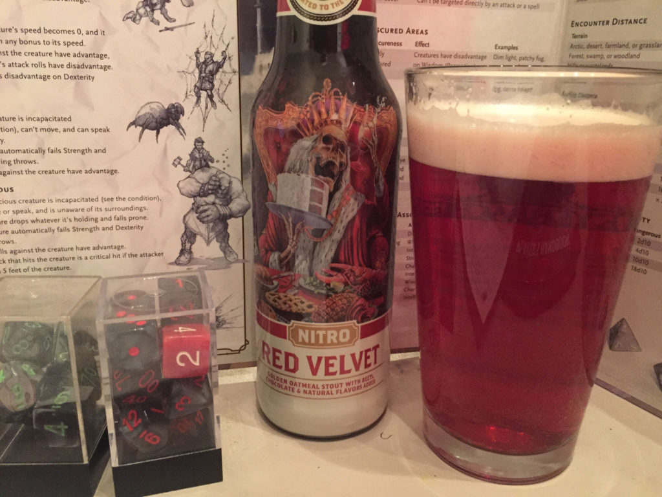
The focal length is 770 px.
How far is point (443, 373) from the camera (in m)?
0.309
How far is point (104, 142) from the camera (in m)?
0.344
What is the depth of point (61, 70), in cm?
33.0
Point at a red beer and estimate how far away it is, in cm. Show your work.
Location: (515, 300)
Edge pixels: (497, 449), (531, 181)
Size in pixels = √((531 - 497)² + (449 - 181)²) = 270 px
Real size ≈ 10.0 cm
Distance = focal length × real size / size in pixels = 770 × 10.0 / 270 = 28.5 cm
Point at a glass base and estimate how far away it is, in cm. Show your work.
Location: (496, 460)
Edge pixels: (428, 444), (562, 470)
Size in pixels = √((562 - 428)² + (470 - 444)²) = 136 px
Real size ≈ 5.4 cm
Distance = focal length × real size / size in pixels = 770 × 5.4 / 136 = 30.6 cm
